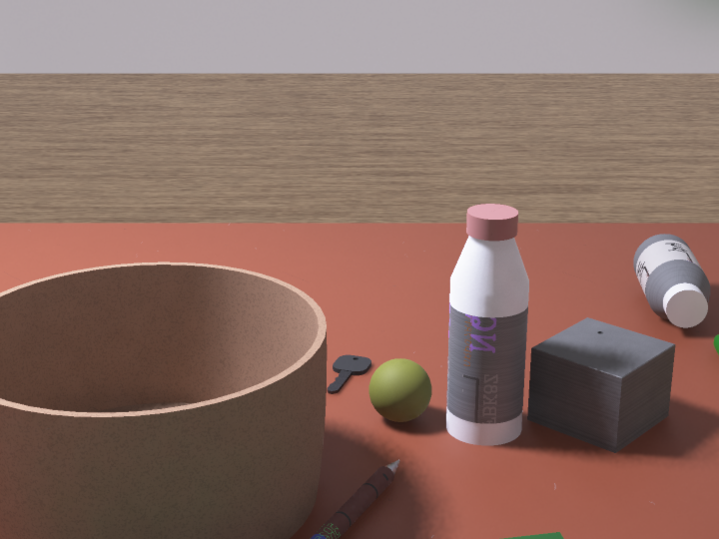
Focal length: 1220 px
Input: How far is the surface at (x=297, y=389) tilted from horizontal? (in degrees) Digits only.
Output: 90
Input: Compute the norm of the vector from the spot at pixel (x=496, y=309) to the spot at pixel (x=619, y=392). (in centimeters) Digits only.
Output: 8.9
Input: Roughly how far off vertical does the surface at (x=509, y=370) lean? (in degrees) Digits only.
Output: 0
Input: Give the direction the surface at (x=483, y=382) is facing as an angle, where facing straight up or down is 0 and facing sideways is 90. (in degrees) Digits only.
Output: 90
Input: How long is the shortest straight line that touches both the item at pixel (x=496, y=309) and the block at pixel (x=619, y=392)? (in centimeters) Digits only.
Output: 0.7
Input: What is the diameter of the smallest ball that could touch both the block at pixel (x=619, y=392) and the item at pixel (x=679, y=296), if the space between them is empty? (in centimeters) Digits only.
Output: 10.8
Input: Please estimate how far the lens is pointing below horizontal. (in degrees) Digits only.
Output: 21
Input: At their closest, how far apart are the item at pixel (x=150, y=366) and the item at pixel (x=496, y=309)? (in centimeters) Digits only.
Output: 8.6
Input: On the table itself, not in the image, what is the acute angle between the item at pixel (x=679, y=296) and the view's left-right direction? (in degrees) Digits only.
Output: 87
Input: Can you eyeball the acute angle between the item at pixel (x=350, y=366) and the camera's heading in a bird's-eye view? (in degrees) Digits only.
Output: 19
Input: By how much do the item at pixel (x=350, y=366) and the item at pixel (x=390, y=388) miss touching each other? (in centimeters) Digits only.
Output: 3.6
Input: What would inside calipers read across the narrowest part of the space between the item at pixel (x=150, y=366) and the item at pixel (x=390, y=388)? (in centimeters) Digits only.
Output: 5.1
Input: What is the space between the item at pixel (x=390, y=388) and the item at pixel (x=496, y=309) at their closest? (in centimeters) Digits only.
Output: 1.0
